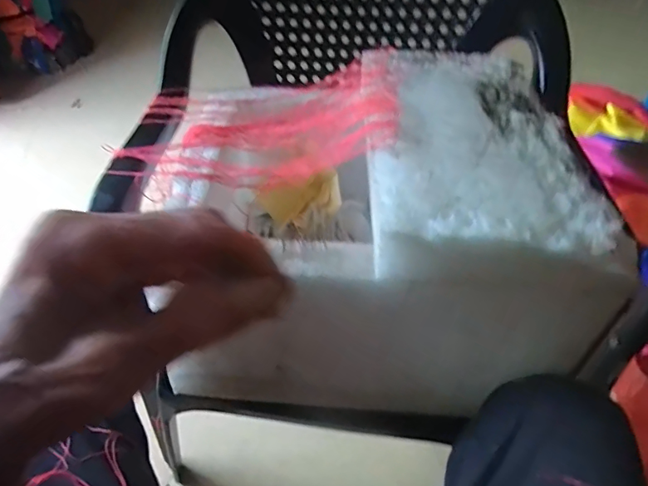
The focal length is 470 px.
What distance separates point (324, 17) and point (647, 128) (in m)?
0.93

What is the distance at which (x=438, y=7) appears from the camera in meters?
0.56

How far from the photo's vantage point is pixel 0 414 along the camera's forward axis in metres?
0.12

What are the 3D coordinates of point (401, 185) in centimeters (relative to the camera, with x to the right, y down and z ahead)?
(5.3, -4.0, 33.7)

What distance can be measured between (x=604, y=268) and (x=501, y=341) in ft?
0.31

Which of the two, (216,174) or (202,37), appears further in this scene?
(202,37)

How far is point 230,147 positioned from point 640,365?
58.6 centimetres

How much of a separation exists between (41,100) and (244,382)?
4.995 feet

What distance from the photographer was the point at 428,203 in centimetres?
32.6

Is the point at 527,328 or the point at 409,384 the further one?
the point at 409,384

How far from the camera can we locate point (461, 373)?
15.94 inches

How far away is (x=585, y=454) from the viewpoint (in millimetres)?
326

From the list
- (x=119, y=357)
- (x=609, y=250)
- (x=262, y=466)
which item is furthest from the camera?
(x=262, y=466)

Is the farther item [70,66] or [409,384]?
[70,66]

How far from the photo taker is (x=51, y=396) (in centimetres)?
12.2

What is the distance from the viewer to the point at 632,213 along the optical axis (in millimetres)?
954

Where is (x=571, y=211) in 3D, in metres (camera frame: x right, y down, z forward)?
(0.164, -0.021, 0.335)

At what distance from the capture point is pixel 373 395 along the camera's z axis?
42.8 centimetres

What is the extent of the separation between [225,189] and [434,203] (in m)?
0.18

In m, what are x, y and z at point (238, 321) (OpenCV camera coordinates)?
(-0.028, 0.026, 0.153)

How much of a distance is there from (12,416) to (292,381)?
12.56 inches

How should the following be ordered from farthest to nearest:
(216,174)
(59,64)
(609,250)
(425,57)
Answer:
1. (59,64)
2. (425,57)
3. (216,174)
4. (609,250)

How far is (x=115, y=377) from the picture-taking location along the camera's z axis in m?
0.13
